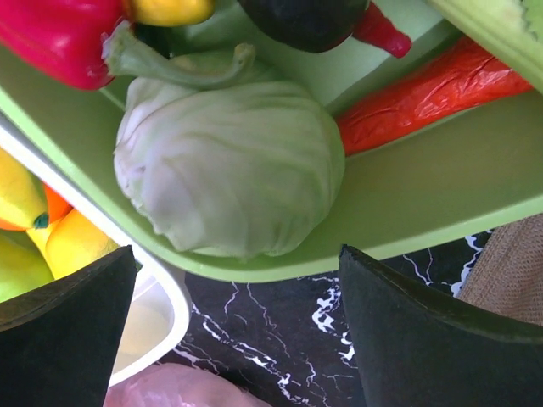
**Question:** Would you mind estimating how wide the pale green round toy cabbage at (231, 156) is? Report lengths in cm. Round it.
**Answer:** That'd be about 6 centimeters.

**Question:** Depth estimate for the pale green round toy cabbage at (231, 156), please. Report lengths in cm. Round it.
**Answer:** It's about 13 centimeters away.

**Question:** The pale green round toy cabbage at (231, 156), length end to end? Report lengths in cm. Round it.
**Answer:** Probably 9 centimeters.

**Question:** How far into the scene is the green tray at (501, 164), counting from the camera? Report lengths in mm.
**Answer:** 150 millimeters, roughly.

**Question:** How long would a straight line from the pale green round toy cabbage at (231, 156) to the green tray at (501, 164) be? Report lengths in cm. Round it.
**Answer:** My estimate is 11 centimeters.

